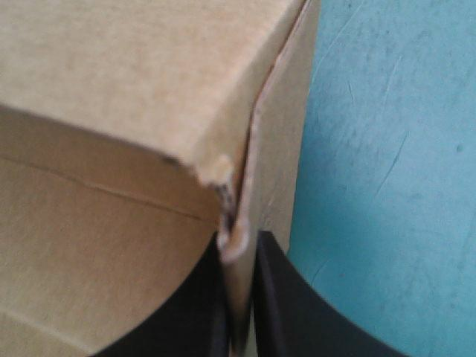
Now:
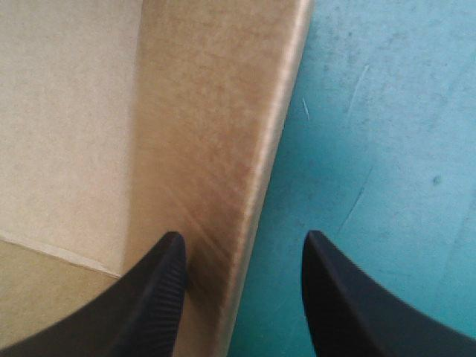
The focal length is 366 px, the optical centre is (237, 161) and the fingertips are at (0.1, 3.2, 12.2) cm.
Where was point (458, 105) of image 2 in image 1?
[474, 87]
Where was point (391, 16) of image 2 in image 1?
[419, 18]
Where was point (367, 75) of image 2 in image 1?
[401, 63]
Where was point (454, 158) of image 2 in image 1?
[473, 130]
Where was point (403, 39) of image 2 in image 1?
[428, 36]
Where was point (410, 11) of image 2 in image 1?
[434, 15]
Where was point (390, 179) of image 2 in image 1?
[421, 147]
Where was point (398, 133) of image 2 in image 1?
[426, 109]
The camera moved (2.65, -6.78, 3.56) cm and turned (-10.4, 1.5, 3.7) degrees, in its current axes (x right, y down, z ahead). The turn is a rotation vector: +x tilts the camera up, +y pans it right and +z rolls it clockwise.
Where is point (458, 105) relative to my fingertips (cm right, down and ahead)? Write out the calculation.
In image 1: (474, 87)
Lens distortion: small
Corrected for the turn = (474, 87) rotated by (10.4, -1.5, -3.7) degrees = (466, 0)
Shift in y = 0 - 105 = -105 px
Pixels from centre = 0 - 161 = -161 px
Depth = (focal length · move down - pixels from centre · move ahead) / shift = (366 · (-6.78) - (-161) · 3.56) / (-105) = (-2481.48 - (-573.16)) / (-105) = -1908.32 / (-105) = 18.2 cm
Right of the camera = (x - centre x) · depth / focal length = (458 - 237) · 18.2 / 366 = 11.0 cm
Down from the camera = (y - centre y) · depth / focal length = (105 - 161) · 18.2 / 366 = -2.8 cm
Offset = (right, down, depth) - fingertips = (11.0, -2.8, 18.2) - (0.1, 3.2, 12.2) = (10.9, -6.0, 6.0) cm
Is that point where the fingertips would close? no
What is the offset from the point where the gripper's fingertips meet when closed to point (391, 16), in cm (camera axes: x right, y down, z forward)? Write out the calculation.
In image 1: (419, 18)
Lens distortion: small
Corrected for the turn = (419, 18) rotated by (10.4, -1.5, -3.7) degrees = (412, -76)
Shift in y = -76 - 16 = -92 px
Pixels from centre = -76 - 161 = -237 px
Depth = (focal length · move down - pixels from centre · move ahead) / shift = (366 · (-6.78) - (-237) · 3.56) / (-92) = (-2481.48 - (-843.72)) / (-92) = -1637.76 / (-92) = 17.8 cm
Right of the camera ≈ 7.4 cm
Down from the camera ≈ -6.9 cm
Offset = (right, down, depth) - fingertips = (7.4, -6.9, 17.8) - (0.1, 3.2, 12.2) = (7.3, -10.1, 5.6) cm
Is that point where the fingertips would close? no
